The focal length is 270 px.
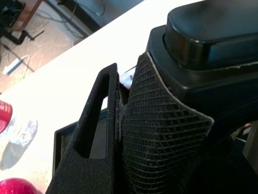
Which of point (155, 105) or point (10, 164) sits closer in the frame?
point (155, 105)

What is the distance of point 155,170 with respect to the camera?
0.225 feet

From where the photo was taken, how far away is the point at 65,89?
0.538m

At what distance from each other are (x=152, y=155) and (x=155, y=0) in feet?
1.538

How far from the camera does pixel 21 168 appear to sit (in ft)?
1.673

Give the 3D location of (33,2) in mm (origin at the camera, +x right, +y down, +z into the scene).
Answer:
(-369, -361, 1007)

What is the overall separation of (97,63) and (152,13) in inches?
5.43

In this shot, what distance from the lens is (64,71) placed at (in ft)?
1.870

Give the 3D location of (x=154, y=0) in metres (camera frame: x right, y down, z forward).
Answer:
(0.046, -0.177, 0.494)

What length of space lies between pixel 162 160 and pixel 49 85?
0.548 m

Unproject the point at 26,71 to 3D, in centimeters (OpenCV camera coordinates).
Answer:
(-95.2, -23.9, 246.1)

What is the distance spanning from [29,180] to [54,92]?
17.8 centimetres

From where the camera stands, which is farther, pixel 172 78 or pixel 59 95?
pixel 59 95

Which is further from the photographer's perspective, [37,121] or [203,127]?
[37,121]

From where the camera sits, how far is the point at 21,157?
525mm

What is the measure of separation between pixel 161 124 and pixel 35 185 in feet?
1.516

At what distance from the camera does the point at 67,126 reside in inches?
18.47

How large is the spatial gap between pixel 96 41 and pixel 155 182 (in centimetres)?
49.6

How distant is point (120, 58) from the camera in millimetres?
484

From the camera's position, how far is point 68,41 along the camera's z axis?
2.262 m

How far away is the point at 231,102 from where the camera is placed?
0.055 meters
